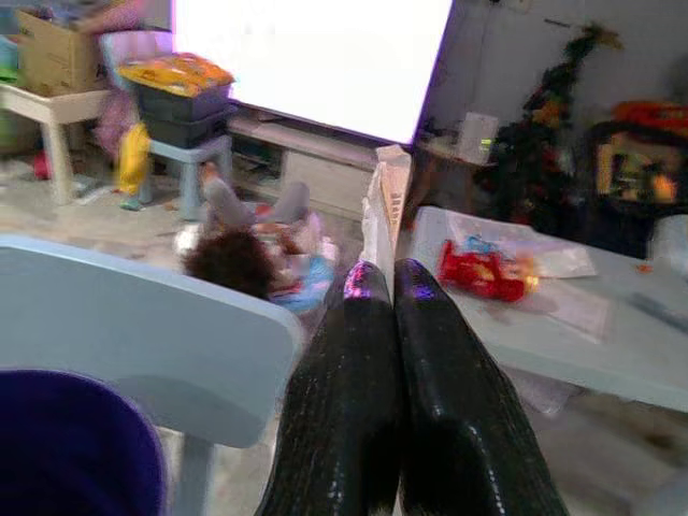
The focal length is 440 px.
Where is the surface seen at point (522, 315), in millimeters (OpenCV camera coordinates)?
(342, 122, 845)

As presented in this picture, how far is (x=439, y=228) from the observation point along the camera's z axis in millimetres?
1094

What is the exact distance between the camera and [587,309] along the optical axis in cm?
91.2

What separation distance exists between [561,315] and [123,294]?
30.90 inches

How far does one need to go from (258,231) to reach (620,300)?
0.850 metres

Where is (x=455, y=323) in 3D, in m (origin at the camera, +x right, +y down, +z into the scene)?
(0.017, 0.011, 0.069)

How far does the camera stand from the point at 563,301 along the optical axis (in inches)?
36.06

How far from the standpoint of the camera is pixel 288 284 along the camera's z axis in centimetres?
108.1

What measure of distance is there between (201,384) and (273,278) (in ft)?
1.854

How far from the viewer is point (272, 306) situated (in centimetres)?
45.8

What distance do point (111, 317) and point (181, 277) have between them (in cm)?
8.8

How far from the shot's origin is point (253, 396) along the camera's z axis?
474 mm

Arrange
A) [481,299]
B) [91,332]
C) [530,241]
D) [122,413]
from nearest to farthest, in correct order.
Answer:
1. [122,413]
2. [91,332]
3. [481,299]
4. [530,241]

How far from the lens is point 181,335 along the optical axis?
46.2cm

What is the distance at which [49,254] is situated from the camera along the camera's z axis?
17.81 inches

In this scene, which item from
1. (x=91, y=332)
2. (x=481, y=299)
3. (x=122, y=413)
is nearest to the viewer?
(x=122, y=413)

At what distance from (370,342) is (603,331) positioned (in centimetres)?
94.8

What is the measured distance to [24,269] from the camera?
1.514ft

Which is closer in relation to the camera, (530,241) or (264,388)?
(264,388)

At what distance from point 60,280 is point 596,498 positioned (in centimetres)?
120.8

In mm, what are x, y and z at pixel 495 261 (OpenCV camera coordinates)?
(289, 19, 847)

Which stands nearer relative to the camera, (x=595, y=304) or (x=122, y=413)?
(x=122, y=413)

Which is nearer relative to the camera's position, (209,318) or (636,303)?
(209,318)
